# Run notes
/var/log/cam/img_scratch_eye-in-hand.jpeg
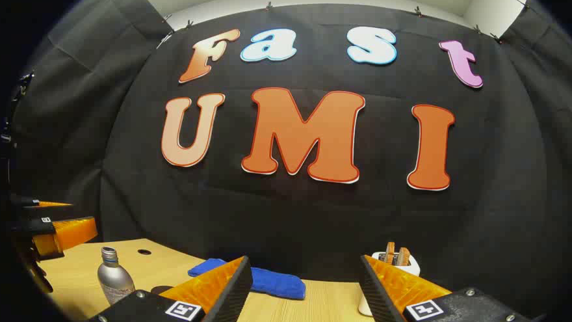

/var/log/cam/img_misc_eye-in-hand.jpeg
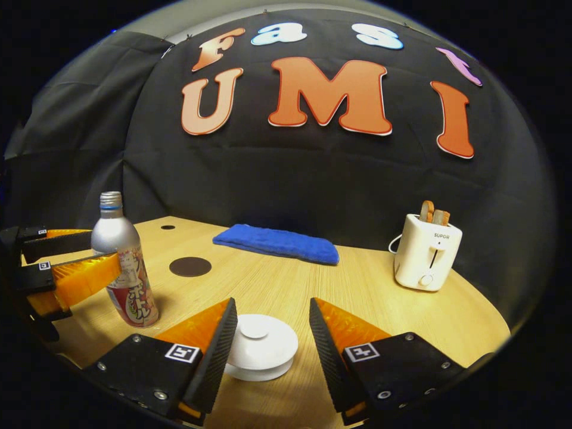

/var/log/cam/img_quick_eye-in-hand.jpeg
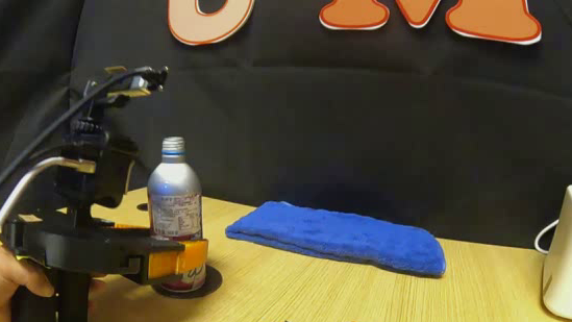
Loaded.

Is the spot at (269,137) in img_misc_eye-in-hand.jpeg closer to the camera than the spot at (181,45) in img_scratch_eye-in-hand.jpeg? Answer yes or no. yes
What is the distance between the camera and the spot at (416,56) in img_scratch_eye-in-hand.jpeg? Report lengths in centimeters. 58.7 centimeters
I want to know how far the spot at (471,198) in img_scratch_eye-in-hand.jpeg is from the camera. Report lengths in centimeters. 46.0 centimeters
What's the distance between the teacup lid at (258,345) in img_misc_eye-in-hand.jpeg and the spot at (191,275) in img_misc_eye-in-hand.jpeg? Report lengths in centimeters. 29.1 centimeters
